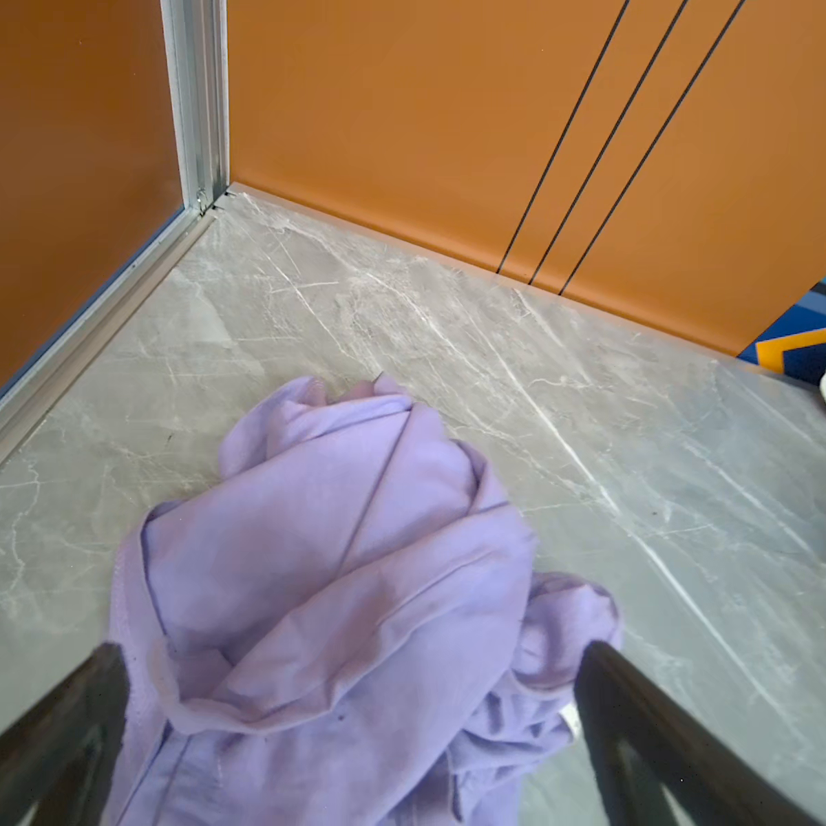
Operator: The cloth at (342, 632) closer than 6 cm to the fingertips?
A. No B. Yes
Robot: A
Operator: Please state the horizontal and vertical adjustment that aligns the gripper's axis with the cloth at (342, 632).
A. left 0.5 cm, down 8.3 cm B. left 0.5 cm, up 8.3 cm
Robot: A
